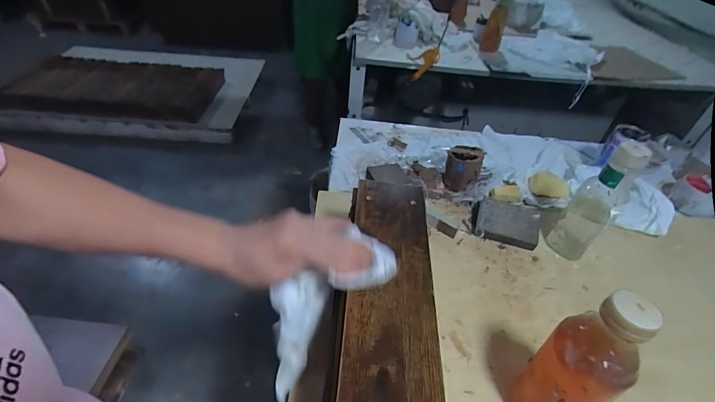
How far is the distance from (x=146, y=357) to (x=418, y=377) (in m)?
1.267

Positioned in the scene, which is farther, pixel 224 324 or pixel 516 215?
pixel 224 324

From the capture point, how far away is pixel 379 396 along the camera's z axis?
288 mm

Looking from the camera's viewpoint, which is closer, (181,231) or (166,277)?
(181,231)

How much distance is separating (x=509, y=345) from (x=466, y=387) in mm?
88

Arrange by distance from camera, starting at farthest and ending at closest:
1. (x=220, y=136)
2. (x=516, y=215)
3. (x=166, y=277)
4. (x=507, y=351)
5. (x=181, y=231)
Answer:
(x=220, y=136)
(x=166, y=277)
(x=516, y=215)
(x=507, y=351)
(x=181, y=231)

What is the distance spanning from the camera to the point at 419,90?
1359 mm

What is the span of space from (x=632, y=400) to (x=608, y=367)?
0.213 metres

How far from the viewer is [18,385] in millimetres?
179

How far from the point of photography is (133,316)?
1323 mm

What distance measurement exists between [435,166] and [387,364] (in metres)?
0.531

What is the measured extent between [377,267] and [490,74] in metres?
1.012

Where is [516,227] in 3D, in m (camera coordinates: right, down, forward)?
(0.264, 0.044, 0.608)

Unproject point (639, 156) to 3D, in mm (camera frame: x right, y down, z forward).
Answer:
(372, -59, 484)

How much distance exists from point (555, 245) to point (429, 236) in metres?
0.210

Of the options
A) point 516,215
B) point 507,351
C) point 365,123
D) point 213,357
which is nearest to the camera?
point 507,351

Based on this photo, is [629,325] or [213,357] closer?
[629,325]

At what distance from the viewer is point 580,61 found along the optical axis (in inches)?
49.18

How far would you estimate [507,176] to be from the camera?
73.7cm

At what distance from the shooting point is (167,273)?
1503 mm

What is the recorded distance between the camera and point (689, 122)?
1.277 metres

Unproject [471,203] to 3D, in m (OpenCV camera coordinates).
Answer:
(0.213, 0.005, 0.683)

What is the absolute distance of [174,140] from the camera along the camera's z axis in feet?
7.324
